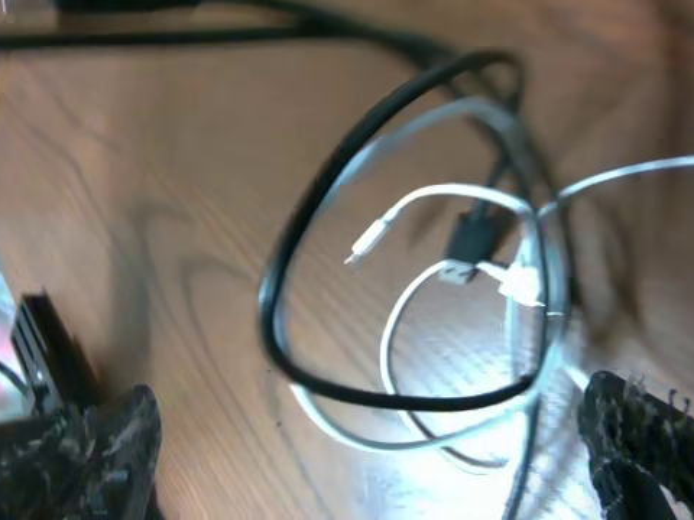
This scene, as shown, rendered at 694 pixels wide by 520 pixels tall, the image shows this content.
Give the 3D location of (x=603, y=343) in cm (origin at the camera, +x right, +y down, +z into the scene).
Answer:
(9.5, 3.1, 17.0)

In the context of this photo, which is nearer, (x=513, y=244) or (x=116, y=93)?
(x=513, y=244)

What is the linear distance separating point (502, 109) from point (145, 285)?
304 mm

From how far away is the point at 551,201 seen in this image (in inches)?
7.32

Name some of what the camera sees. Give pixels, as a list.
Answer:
- black cable (273, 286)

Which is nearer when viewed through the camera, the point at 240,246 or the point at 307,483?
the point at 307,483

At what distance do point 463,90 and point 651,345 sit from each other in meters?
0.13

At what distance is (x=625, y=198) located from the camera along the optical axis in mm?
169

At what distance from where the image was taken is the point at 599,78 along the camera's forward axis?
178mm

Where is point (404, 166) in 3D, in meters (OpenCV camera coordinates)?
(0.028, -0.046, 0.232)

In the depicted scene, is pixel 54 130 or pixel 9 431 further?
pixel 54 130

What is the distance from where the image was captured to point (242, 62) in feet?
1.06

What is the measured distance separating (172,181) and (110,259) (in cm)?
11.3

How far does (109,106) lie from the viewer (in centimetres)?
45.0

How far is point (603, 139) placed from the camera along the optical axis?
176 millimetres

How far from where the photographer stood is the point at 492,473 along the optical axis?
0.630ft

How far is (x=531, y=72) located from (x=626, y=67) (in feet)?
0.12

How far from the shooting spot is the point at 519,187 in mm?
194
